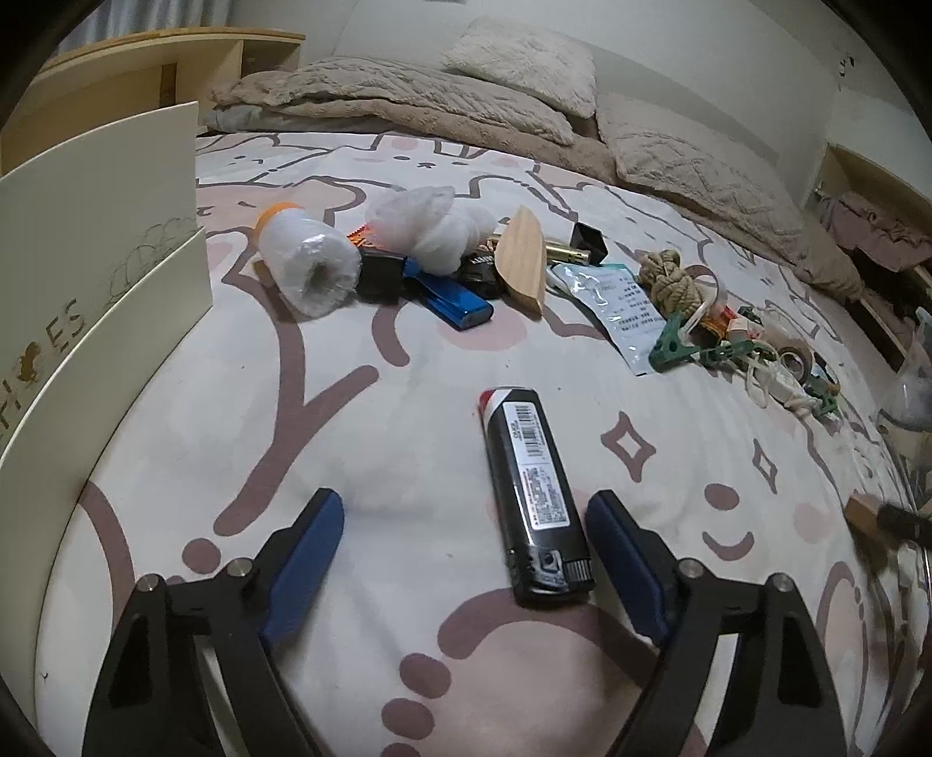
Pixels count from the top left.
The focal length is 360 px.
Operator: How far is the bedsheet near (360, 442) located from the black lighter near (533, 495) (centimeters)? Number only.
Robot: 6.0
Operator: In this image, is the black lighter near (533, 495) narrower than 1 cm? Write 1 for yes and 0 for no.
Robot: 0
